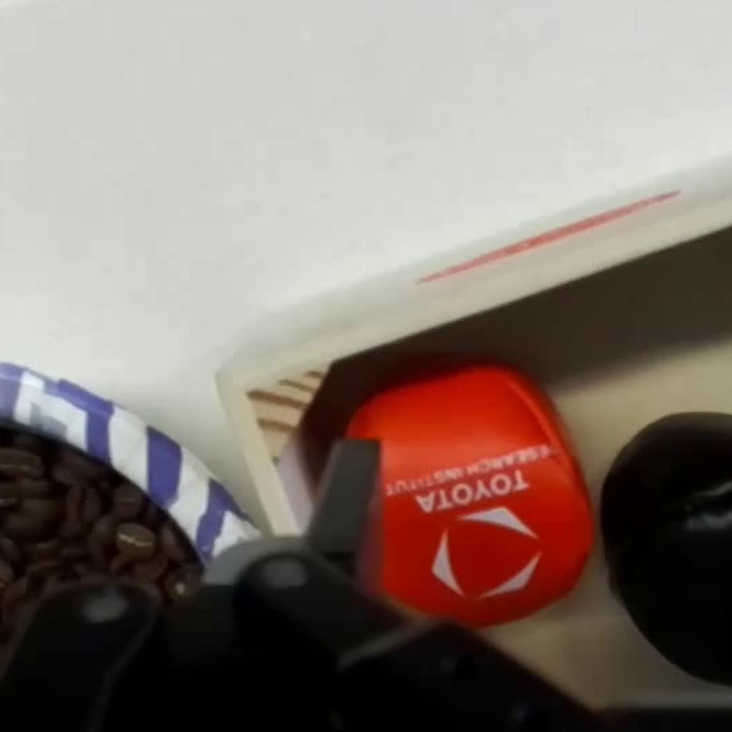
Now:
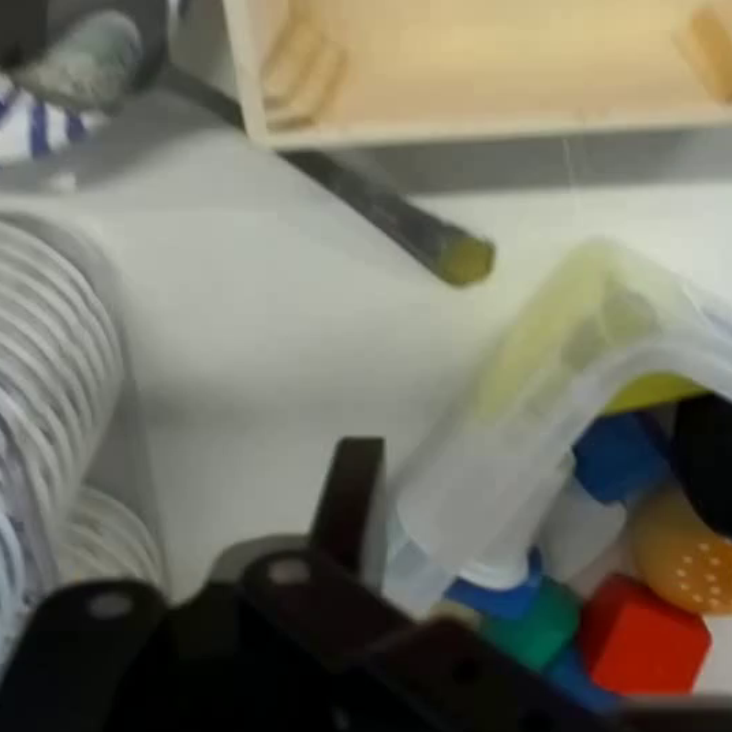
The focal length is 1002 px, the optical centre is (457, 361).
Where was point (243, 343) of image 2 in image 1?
out of view
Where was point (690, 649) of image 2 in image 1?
out of view
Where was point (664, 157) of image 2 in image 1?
out of view
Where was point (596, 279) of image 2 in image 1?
out of view
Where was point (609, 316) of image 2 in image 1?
out of view
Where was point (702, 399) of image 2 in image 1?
out of view
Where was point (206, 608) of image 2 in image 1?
on the gripper
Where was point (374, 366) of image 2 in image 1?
out of view
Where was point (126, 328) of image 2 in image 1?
out of view
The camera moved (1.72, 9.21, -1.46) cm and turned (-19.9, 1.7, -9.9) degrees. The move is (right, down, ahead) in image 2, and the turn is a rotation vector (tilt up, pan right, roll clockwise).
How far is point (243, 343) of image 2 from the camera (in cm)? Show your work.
Match in image 1: out of view, so can't triangulate
Estimated depth ≈ 34.2 cm
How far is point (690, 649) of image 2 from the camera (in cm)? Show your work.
Match in image 1: out of view, so can't triangulate
Estimated depth ≈ 38.0 cm
